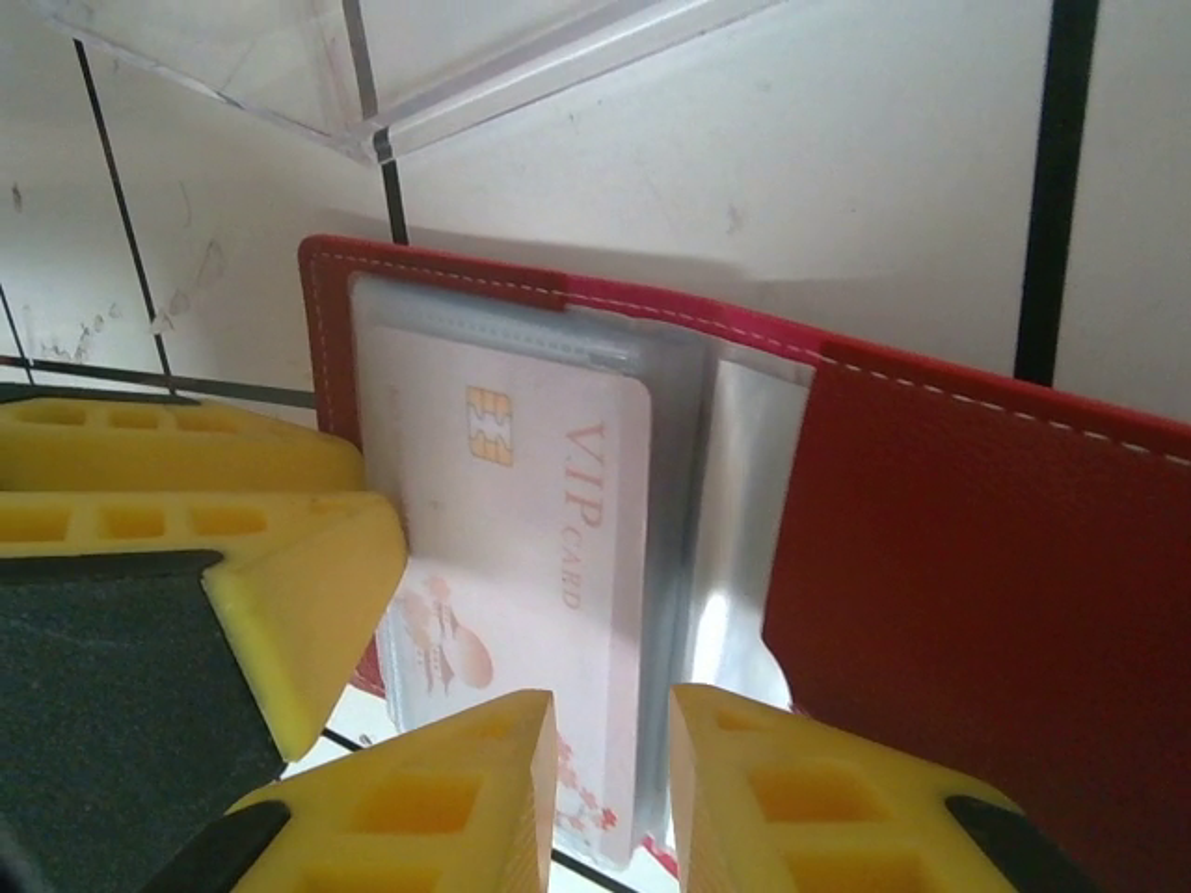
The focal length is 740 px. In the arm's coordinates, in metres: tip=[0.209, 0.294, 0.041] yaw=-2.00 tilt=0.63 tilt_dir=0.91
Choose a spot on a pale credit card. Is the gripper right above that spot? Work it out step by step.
Pale credit card: at (510, 460)
Going straight down, the gripper lands at: (709, 630)
Gap right in the picture ≈ -0.029 m
Gap up in the picture ≈ 0.026 m
Picture right, in the arm's axes = (cos(yaw), sin(yaw)) = (cos(-2.00), sin(-2.00)) = (-0.416, -0.909)
Picture up, in the arm's axes = (-sin(yaw), cos(yaw)) = (0.909, -0.416)
Move = gap right · picture right + gap up · picture up = -0.029 · (-0.416, -0.909) + 0.026 · (0.909, -0.416) = (0.036, 0.016) m
Goal = tip + move = (0.209, 0.294) + (0.036, 0.016) = (0.245, 0.310) m
Distance to move = √(0.036² + 0.016²) = 0.039 m
Lined up (within 0.02 m)? 0.039 ≥ 0.02, so no
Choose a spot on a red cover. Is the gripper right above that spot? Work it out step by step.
Red cover: at (981, 585)
Going straight down, the gripper lands at: (709, 630)
Gap right in the picture ≈ 0.036 m
Gap up in the picture ≈ 0.021 m
Picture right, in the arm's axes = (cos(yaw), sin(yaw)) = (cos(-2.00), sin(-2.00)) = (-0.416, -0.909)
Picture up, in the arm's axes = (-sin(yaw), cos(yaw)) = (0.909, -0.416)
Move = gap right · picture right + gap up · picture up = 0.036 · (-0.416, -0.909) + 0.021 · (0.909, -0.416) = (0.004, -0.041) m
Goal = tip + move = (0.209, 0.294) + (0.004, -0.041) = (0.213, 0.253) m
Distance to move = √(0.004² + (-0.041)²) = 0.041 m
Lined up (within 0.02 m)? 0.041 ≥ 0.02, so no
